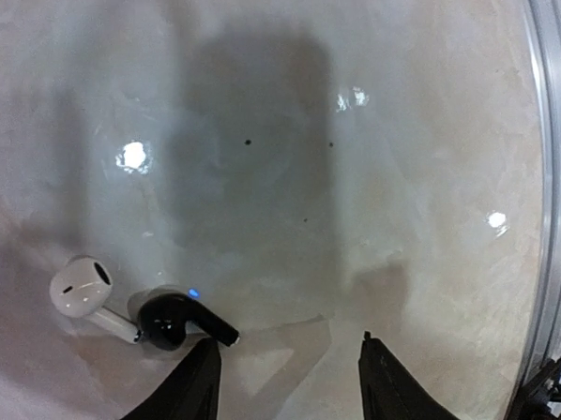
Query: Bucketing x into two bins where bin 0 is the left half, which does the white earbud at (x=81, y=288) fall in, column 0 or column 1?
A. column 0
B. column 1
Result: A.
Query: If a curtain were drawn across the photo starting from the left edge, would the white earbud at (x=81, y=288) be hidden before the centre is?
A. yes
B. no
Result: A.
